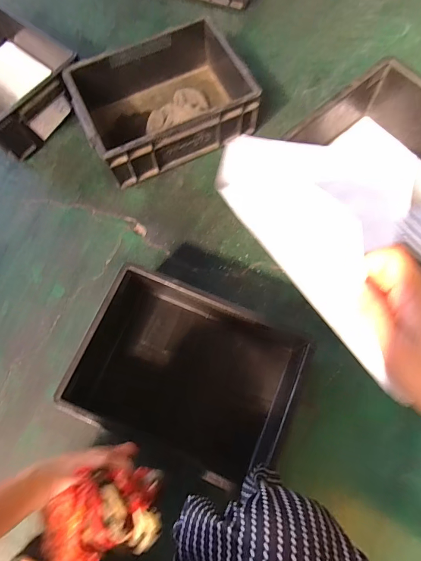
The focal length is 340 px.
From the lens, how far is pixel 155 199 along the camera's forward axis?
73.4 centimetres

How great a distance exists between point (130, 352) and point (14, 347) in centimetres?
22.4

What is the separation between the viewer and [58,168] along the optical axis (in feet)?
2.510

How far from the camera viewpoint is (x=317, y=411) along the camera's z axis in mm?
617

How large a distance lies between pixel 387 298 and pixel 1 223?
77.8 cm

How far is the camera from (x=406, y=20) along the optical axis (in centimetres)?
87.2

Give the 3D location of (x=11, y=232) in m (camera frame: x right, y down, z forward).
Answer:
(-0.423, -0.102, 0.731)

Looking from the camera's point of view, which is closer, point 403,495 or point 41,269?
point 403,495

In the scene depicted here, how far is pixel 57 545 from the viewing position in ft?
1.193

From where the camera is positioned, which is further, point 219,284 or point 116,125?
point 116,125

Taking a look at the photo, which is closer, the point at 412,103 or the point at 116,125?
the point at 412,103

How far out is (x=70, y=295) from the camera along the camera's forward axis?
0.679 m

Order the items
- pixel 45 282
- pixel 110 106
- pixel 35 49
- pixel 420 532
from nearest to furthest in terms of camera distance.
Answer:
1. pixel 420 532
2. pixel 45 282
3. pixel 110 106
4. pixel 35 49

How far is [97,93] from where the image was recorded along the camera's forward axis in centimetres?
75.0

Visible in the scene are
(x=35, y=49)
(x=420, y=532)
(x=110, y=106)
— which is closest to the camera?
(x=420, y=532)

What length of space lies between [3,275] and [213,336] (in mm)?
446

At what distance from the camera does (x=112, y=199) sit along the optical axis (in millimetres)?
736

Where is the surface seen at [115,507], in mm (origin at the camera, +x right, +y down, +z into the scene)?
(-102, 245, 370)

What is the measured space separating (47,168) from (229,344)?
55.5 cm

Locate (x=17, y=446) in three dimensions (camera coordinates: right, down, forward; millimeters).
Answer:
(-342, 293, 607)

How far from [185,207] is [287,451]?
0.504 m

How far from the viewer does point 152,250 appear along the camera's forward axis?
70.0 cm

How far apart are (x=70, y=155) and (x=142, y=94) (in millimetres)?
222
